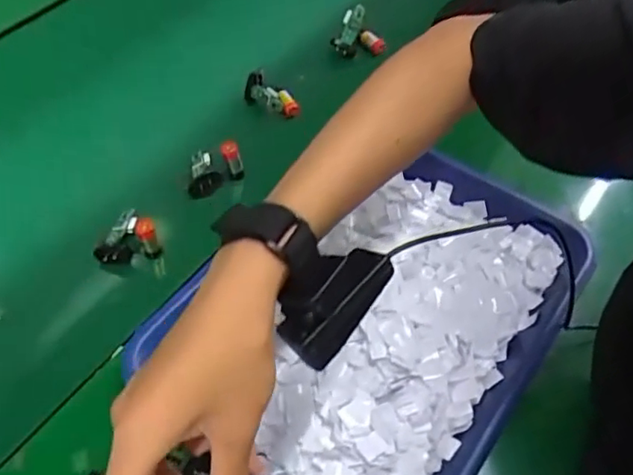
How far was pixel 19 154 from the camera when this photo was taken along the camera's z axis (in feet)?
3.206

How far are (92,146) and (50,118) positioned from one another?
0.139m

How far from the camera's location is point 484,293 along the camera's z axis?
1.558 feet

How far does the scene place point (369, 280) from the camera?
0.320 meters

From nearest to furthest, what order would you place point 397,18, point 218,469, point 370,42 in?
point 218,469 < point 370,42 < point 397,18

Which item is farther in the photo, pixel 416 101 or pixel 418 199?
pixel 418 199

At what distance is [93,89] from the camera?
99.0cm

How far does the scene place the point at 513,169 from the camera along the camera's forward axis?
0.524 metres

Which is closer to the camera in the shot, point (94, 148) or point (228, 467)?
point (228, 467)

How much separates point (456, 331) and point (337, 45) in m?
0.392

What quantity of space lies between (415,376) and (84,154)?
874mm

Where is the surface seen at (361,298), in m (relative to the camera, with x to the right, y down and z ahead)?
(0.025, 0.033, 0.321)

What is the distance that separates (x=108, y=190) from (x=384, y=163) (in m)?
0.958

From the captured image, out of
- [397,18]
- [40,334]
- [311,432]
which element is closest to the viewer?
[311,432]

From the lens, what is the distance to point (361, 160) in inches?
13.54

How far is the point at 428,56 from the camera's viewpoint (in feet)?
1.224

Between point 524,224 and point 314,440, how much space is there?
0.265 metres

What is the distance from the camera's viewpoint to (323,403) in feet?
1.407

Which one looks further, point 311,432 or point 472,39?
point 311,432

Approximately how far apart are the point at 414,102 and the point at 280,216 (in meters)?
0.122

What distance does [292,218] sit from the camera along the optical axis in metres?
0.298

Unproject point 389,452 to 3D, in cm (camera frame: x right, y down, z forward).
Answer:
(5.0, 14.9, 40.6)

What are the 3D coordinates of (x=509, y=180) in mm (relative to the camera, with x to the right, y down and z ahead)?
(173, -51, 527)
